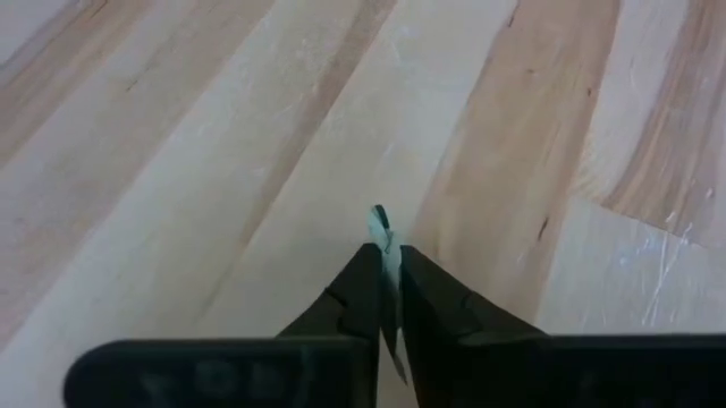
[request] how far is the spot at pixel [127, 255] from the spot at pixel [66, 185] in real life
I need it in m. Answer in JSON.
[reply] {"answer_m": 0.03}
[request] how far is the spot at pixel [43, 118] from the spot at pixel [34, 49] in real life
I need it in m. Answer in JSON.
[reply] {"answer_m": 0.03}
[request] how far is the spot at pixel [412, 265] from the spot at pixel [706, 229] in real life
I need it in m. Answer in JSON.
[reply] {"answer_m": 0.10}
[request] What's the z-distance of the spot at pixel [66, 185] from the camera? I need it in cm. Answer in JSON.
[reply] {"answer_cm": 12}
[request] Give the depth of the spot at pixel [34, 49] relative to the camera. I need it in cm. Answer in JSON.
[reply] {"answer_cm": 14}
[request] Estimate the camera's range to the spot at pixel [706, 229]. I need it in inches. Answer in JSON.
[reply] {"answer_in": 4}
